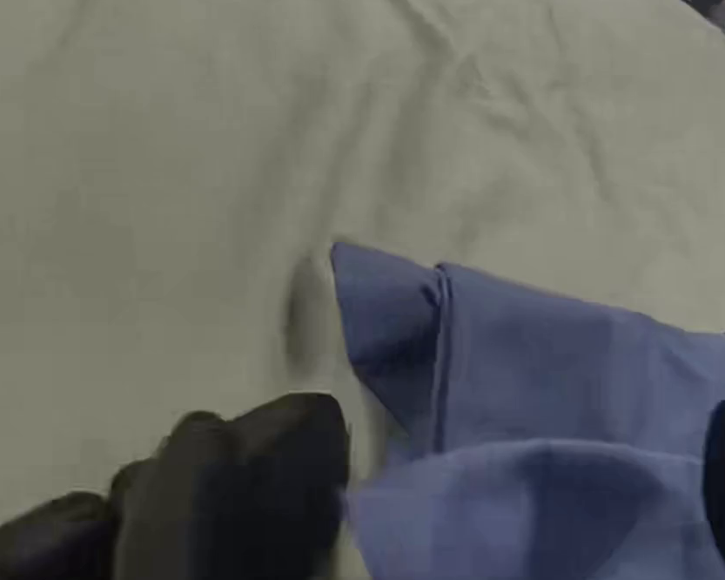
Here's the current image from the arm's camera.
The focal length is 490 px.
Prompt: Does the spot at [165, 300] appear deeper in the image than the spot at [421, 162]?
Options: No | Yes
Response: No

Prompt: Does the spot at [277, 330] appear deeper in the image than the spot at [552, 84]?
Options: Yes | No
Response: No

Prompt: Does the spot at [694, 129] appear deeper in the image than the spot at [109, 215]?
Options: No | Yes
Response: Yes

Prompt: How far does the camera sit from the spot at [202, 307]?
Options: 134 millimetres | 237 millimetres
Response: 134 millimetres

